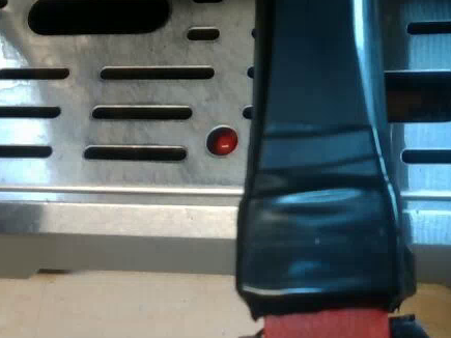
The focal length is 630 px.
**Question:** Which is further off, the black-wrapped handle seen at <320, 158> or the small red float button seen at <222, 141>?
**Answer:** small red float button

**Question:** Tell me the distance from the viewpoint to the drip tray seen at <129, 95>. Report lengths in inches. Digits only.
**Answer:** 9.0

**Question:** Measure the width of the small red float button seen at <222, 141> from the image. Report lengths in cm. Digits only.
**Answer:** 1.1

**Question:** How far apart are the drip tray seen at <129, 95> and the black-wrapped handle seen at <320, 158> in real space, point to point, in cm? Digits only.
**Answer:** 13.9

